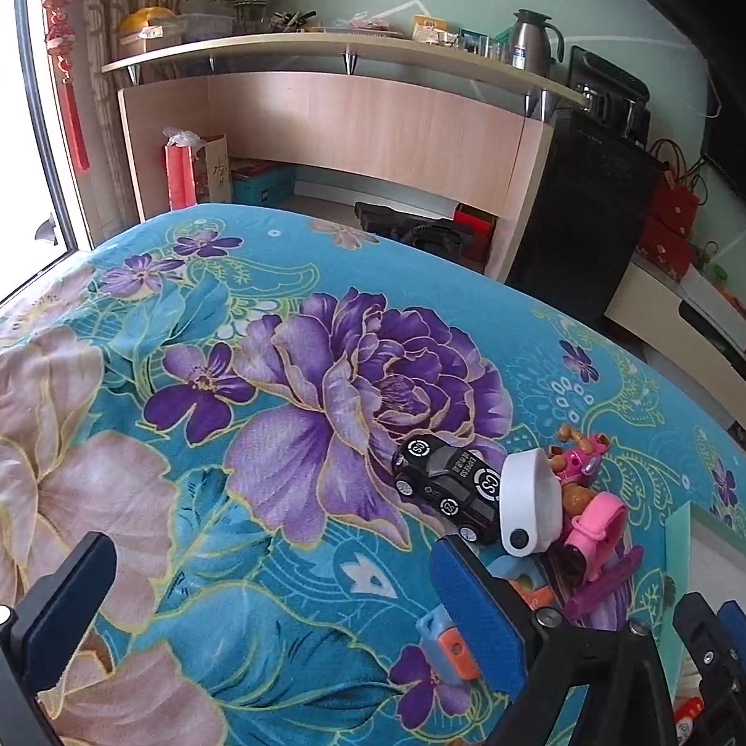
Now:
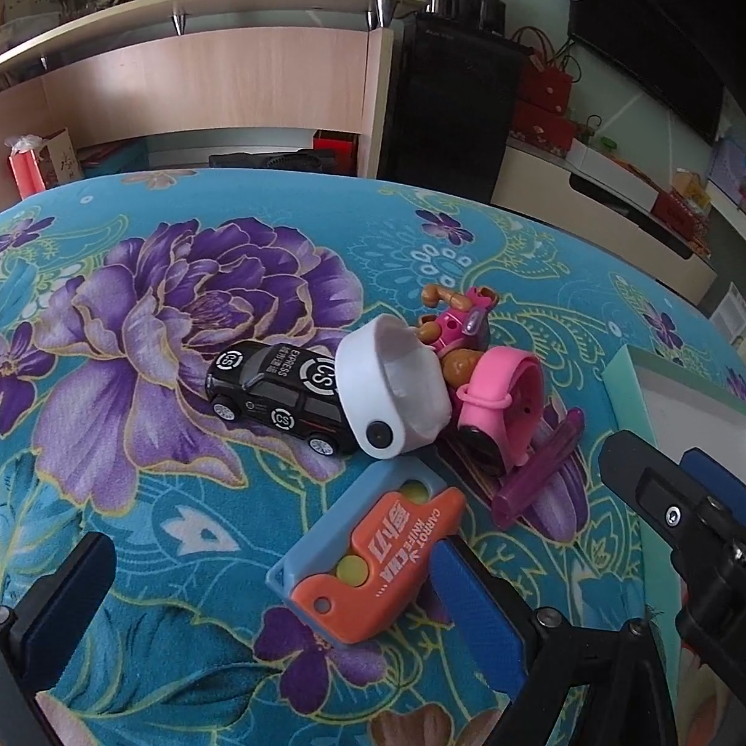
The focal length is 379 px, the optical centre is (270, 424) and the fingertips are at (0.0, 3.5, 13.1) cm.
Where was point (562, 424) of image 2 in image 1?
[626, 556]
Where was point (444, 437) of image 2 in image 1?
[545, 547]
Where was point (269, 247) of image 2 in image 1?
[445, 346]
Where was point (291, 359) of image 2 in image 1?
[469, 464]
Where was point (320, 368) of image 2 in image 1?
[487, 477]
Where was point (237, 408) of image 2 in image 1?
[416, 488]
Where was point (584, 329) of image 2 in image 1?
[663, 478]
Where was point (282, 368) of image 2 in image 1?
[463, 470]
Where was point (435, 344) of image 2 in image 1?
[560, 475]
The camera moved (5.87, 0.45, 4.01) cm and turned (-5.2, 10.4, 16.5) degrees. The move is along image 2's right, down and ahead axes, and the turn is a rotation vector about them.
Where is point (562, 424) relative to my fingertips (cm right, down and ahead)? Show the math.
Match in image 1: (626, 556)
Lens distortion: too large to triangulate
Estimated depth ≈ 14.4 cm
Right of the camera ≈ 14.2 cm
Down from the camera ≈ 0.0 cm
Offset = (right, down, depth) - fingertips = (14.2, 0.0, 14.4) - (0.0, 3.5, 13.1) = (14.2, -3.5, 1.3) cm
If I closed now, would that point be between the fingertips? no
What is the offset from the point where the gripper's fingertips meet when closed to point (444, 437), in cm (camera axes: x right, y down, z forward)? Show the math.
Match in image 1: (545, 547)
Lens distortion: too large to triangulate
Estimated depth ≈ 15.7 cm
Right of the camera ≈ 7.8 cm
Down from the camera ≈ 0.6 cm
Offset = (right, down, depth) - fingertips = (7.8, 0.6, 15.7) - (0.0, 3.5, 13.1) = (7.8, -2.9, 2.6) cm
If I closed now, would that point be between the fingertips? no
